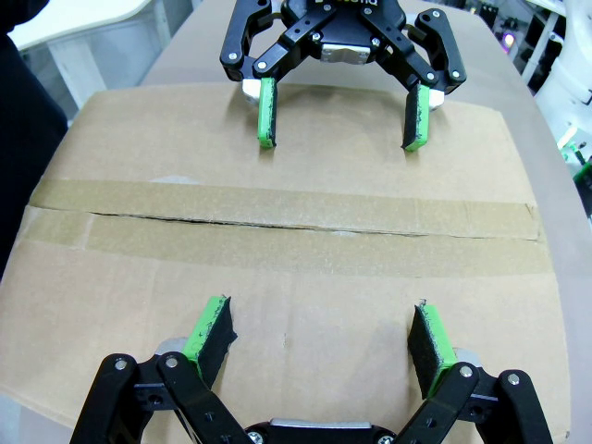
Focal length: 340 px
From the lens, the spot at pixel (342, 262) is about 0.176 meters away.
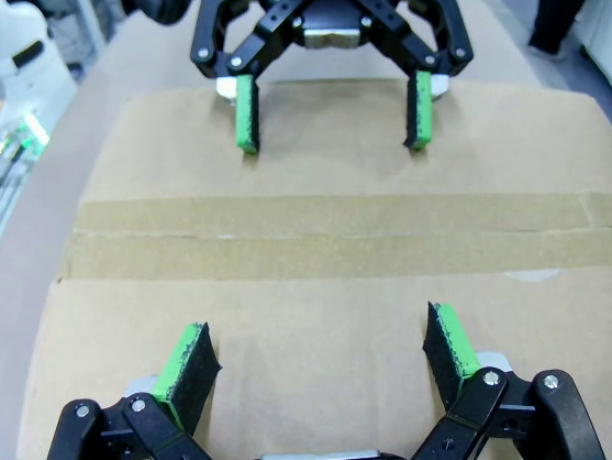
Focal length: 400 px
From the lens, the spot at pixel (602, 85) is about 1.619 meters away.
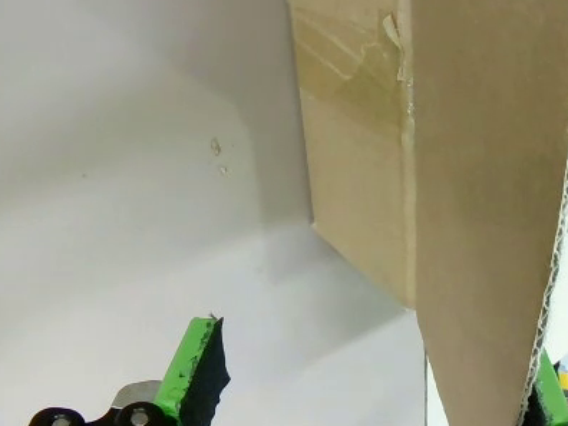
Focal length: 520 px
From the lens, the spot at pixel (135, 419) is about 0.097 meters away.
